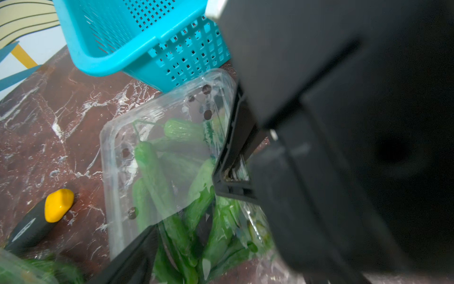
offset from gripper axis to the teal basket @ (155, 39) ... Left by 50 millimetres / up by 97 millimetres
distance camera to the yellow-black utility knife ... 188 millimetres
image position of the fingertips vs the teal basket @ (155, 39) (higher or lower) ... Lower
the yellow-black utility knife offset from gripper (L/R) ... Left by 214 millimetres
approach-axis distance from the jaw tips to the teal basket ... 68 millimetres
